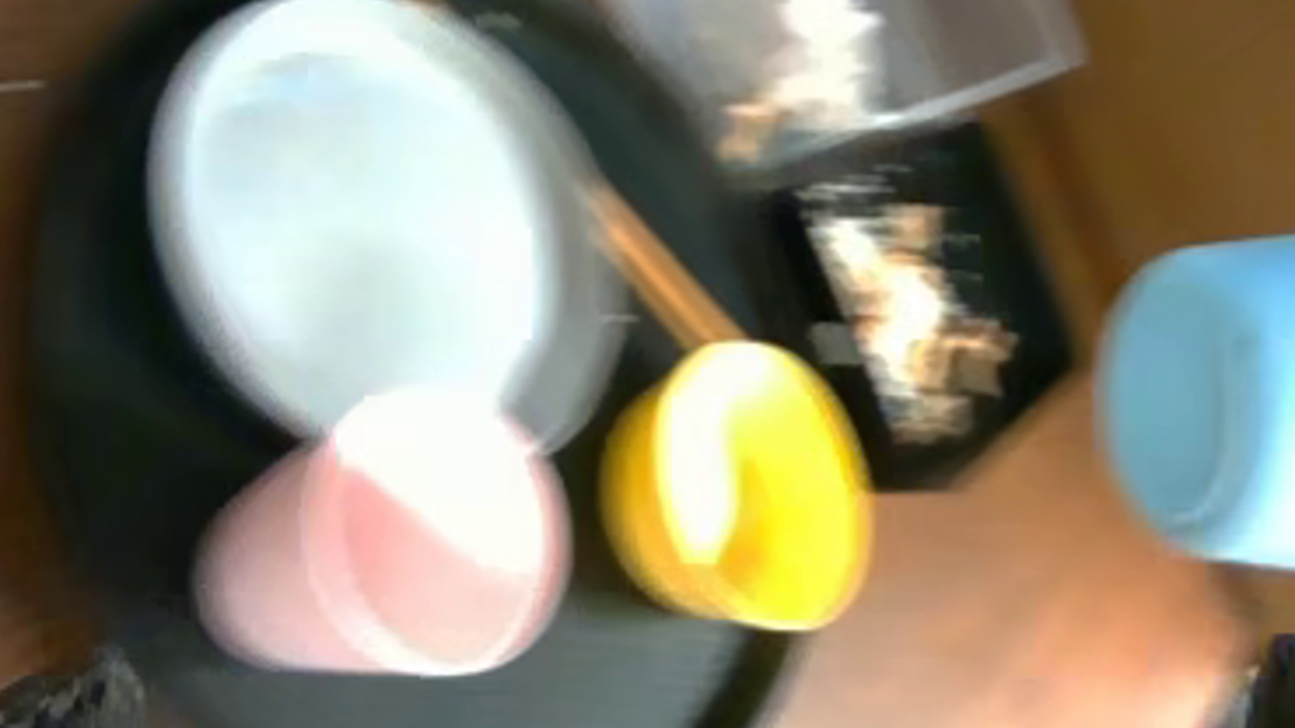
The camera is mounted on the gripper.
| the pink cup span (millimetres) | 98 |
| camera range to the pink cup (millimetres) | 331 |
| estimated width of the pink cup (millimetres) | 70 |
| the pink cup @ (386, 554) → the yellow bowl @ (736, 477) length (millimetres) | 222 |
